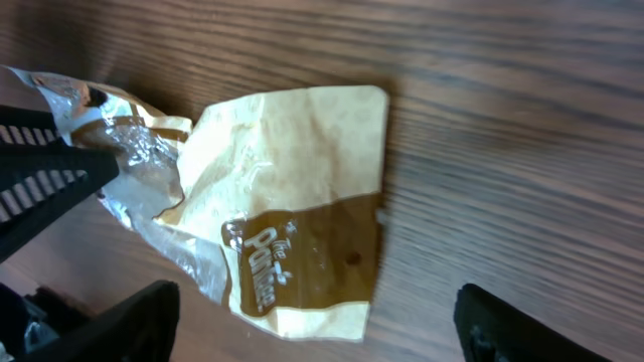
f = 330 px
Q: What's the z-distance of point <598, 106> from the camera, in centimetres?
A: Somewhere near 10.5 cm.
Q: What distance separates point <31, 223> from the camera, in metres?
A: About 0.158 m from the camera.
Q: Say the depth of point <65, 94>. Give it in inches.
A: Around 6.8 in.
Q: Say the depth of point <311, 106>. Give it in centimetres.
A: 13.8 cm, roughly.
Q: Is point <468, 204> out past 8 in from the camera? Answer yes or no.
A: No
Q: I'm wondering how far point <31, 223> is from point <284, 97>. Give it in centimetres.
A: The distance is about 13.9 cm.
